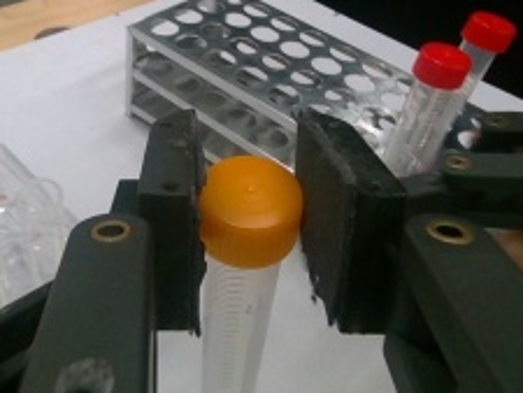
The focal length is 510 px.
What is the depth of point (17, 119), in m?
0.350
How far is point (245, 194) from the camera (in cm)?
9.3
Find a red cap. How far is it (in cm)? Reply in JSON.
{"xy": [486, 31], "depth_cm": 23.4}
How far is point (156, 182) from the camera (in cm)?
7.8
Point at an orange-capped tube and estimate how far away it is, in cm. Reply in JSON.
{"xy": [252, 203], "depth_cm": 9.2}
